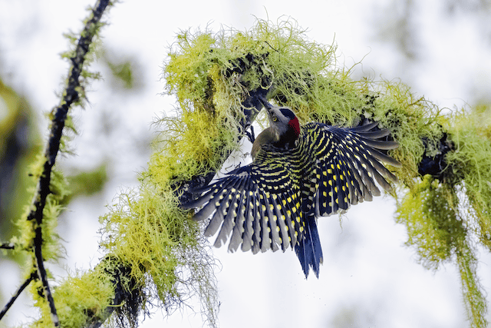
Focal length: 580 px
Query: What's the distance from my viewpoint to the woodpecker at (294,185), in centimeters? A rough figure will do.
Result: 71 cm
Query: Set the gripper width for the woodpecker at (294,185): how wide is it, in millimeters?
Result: 260 mm
